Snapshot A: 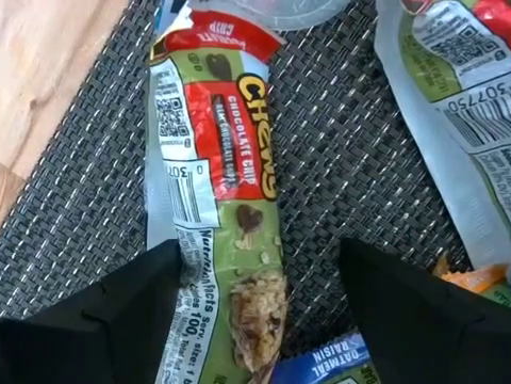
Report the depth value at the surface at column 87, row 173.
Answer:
around 110 mm
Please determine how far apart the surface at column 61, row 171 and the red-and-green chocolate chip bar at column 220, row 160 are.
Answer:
around 58 mm
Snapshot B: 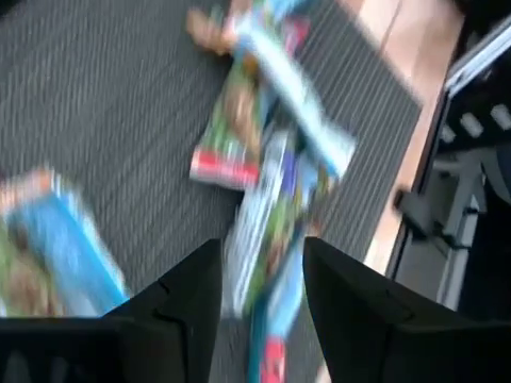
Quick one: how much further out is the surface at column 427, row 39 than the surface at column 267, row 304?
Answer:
around 193 mm
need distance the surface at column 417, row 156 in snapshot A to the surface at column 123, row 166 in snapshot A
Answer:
around 91 mm
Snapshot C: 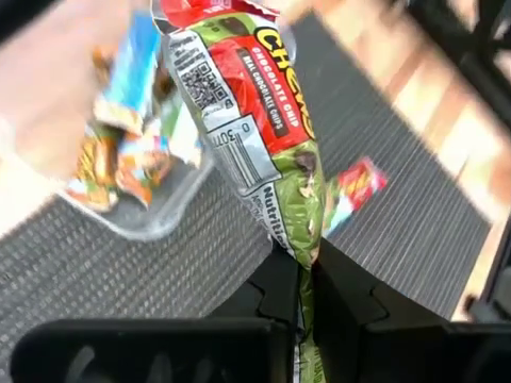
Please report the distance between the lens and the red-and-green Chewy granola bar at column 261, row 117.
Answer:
around 85 mm
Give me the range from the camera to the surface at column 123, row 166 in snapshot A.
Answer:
around 109 mm
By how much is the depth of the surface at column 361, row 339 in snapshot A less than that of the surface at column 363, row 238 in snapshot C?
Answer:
246 mm
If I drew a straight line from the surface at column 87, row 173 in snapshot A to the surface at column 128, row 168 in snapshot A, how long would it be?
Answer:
around 14 mm
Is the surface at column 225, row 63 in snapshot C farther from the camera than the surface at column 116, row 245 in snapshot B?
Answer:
no
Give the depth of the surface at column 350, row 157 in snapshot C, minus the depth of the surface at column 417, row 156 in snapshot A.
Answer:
267 mm
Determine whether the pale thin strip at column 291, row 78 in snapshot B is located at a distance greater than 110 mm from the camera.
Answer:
yes
